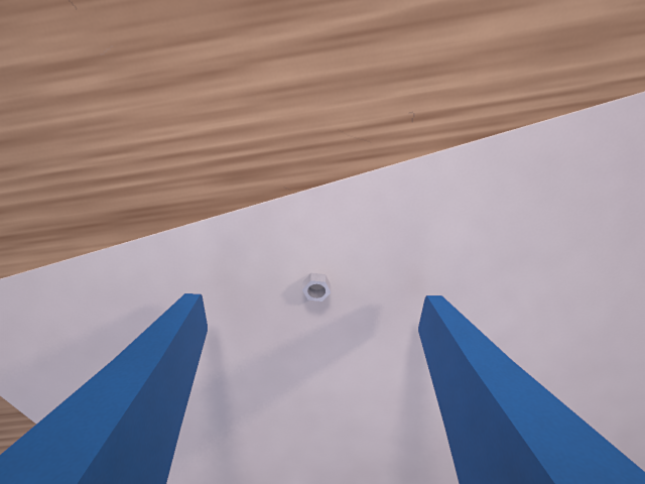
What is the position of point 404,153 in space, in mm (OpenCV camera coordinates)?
(26, -28, 111)

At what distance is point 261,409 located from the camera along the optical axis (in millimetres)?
181

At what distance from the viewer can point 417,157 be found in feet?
0.366

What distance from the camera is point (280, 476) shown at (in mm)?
218

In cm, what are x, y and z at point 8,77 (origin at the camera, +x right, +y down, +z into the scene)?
(-8.9, -4.7, 9.9)

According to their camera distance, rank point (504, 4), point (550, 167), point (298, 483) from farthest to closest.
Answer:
1. point (298, 483)
2. point (550, 167)
3. point (504, 4)

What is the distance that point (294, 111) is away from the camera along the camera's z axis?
4.11 inches

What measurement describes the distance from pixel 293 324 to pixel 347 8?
0.114 meters

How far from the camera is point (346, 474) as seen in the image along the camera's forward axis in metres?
0.216

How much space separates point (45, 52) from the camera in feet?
0.316

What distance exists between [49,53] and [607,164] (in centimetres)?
17.0

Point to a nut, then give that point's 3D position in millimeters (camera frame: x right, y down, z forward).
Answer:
(316,292), at (-2, 20, 137)

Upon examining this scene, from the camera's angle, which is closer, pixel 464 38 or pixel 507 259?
pixel 464 38

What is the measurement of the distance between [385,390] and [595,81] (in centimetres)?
14.8

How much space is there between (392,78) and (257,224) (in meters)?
0.064

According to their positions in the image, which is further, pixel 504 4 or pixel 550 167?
pixel 550 167

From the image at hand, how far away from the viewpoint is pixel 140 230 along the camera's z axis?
126mm

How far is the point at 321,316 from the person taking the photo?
5.77 inches
